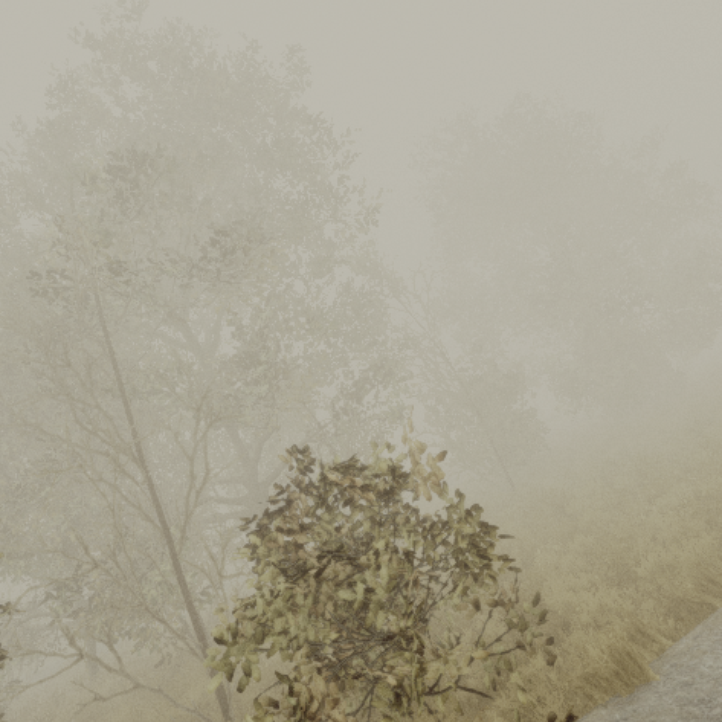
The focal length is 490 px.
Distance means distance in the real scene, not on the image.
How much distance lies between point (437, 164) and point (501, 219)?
5172 millimetres

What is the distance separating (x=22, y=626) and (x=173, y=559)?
38.0 ft

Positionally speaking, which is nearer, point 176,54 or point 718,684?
point 718,684

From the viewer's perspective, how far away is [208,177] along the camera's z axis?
1330cm

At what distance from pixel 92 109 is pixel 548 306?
19.7 m

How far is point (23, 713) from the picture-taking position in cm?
1383

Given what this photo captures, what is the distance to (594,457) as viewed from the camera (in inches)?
713

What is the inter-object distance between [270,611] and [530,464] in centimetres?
1934

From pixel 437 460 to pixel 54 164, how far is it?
47.4 feet

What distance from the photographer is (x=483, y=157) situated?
2949cm

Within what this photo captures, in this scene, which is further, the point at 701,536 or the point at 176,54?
the point at 176,54

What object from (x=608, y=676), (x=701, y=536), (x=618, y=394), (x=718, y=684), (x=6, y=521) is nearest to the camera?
(x=718, y=684)

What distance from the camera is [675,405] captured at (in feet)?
73.5

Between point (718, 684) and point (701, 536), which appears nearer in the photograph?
point (718, 684)

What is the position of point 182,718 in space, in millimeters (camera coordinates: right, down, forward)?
(-3110, 6150, 8276)

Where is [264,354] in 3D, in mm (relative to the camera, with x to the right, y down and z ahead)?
(-2382, -161, 11726)

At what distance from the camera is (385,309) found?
1967cm

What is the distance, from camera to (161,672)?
12.1m

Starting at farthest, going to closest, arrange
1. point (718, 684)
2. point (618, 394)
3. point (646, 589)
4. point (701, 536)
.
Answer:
point (618, 394) > point (701, 536) > point (646, 589) > point (718, 684)

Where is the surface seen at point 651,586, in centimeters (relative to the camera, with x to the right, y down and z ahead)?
(362, 284, 646)

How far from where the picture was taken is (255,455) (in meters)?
15.5

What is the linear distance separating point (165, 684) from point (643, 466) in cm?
1235

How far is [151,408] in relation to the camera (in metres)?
14.6
